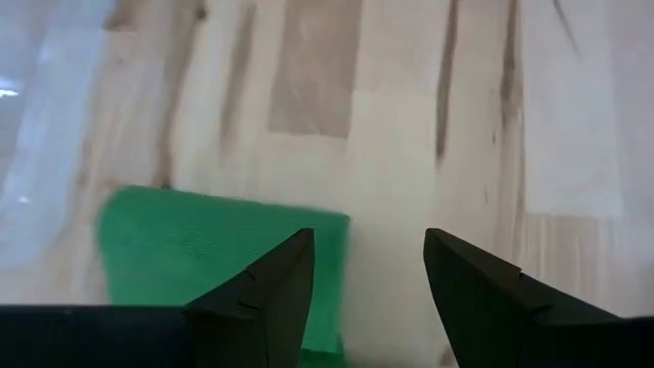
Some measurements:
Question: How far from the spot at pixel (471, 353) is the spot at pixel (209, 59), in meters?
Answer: 0.19 meters

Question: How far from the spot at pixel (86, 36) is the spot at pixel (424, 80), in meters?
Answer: 0.20 meters

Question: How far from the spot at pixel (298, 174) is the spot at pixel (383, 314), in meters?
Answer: 0.08 meters

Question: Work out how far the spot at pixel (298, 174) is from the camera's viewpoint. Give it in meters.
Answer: 0.17 meters

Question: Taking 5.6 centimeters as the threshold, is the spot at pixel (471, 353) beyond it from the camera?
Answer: yes

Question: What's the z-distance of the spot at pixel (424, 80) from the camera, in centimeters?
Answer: 18 centimeters

